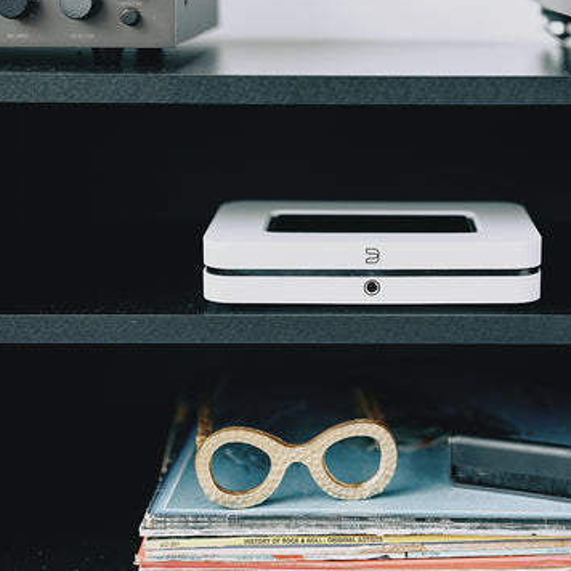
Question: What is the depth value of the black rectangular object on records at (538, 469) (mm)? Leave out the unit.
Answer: 1119

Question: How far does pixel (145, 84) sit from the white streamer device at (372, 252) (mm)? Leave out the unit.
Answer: 182

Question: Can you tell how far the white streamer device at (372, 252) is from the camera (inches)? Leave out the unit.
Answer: 41.4

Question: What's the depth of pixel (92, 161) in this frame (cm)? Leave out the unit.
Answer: 137.2

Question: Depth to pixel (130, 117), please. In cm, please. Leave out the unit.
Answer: 136.1

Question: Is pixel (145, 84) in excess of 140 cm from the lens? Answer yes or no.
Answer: No

